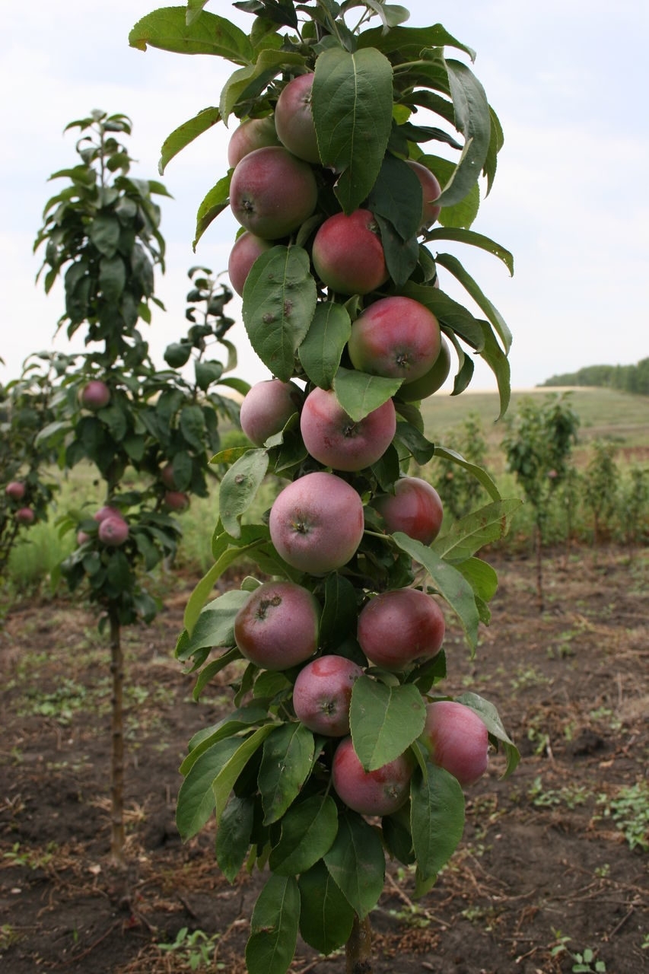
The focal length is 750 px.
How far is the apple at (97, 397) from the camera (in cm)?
276.6
